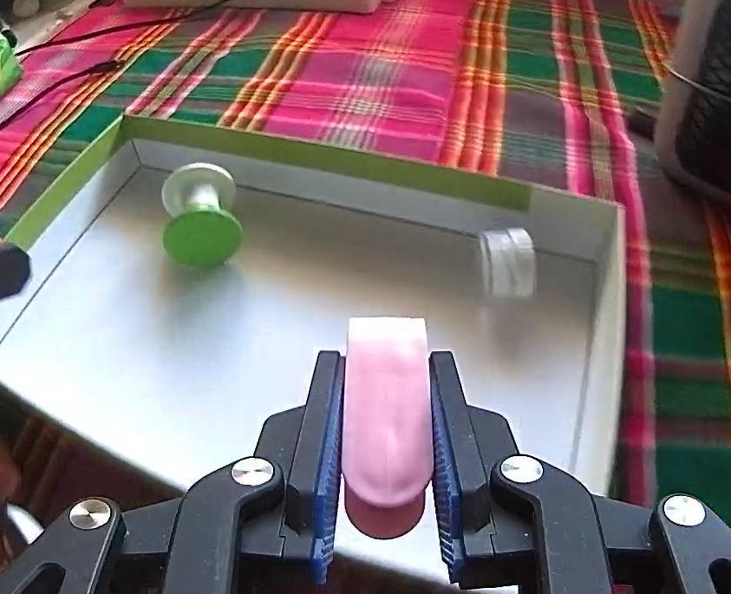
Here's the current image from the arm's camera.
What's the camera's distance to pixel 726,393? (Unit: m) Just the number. 0.176
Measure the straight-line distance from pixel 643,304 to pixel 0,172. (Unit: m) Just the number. 0.370
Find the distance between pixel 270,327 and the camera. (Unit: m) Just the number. 0.206
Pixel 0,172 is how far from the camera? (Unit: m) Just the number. 0.280
